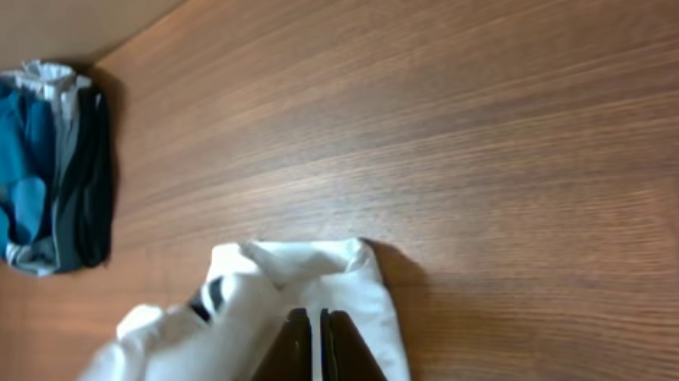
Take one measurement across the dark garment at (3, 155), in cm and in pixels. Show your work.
Real size ≈ 24.8 cm
Edges: (3, 82), (3, 257)
Size in the image = 257 − 82 = 175 px
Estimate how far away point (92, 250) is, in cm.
57.4
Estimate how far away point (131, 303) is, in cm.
53.2
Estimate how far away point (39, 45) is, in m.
0.63
